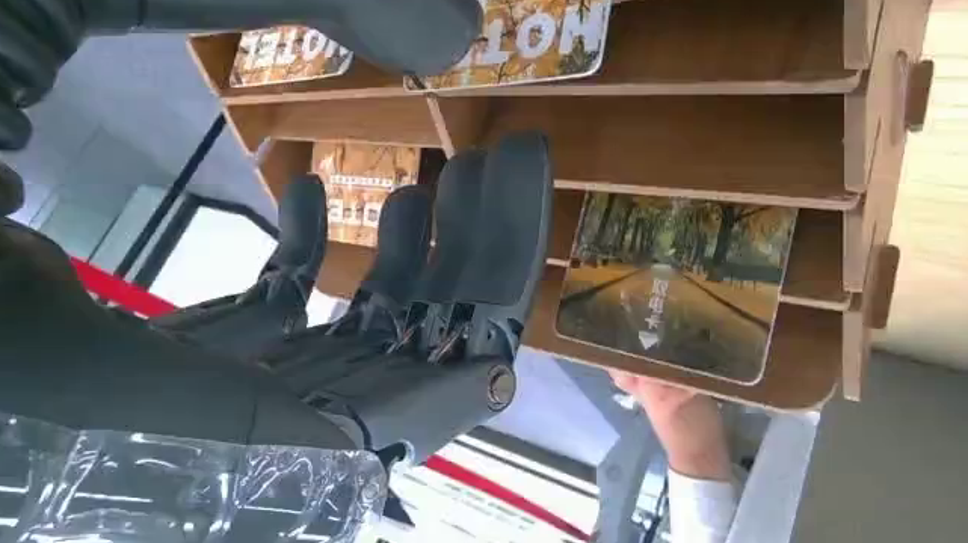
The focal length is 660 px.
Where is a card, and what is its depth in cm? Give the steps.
Location: (674, 276)
Edge pixels: (573, 253), (778, 298)
Apparent size = sqrt((778 - 573)**2 + (298 - 253)**2) = 210 px
Actual size ~ 5.5 cm
Depth = focal length * actual size / apparent size = 660 * 5.5 / 210 = 17.3 cm
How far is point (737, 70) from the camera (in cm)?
12.1
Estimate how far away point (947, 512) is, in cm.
32.3
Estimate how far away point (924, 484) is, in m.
0.334
